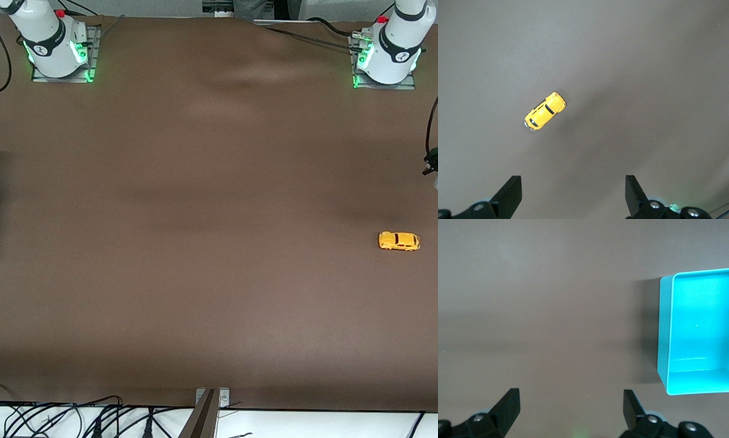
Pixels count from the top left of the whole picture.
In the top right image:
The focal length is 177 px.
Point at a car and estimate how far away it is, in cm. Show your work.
Location: (545, 111)
Edge pixels: (527, 126), (562, 97)
Apparent span = sqrt((562 - 527)^2 + (126 - 97)^2) = 45 px
Real span ≈ 11.1 cm
Distance from the camera = focal length * real span / apparent span = 177 * 11.1 / 45 = 43.7 cm
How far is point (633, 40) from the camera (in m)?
0.441
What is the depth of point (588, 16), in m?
0.412
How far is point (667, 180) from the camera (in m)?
0.553
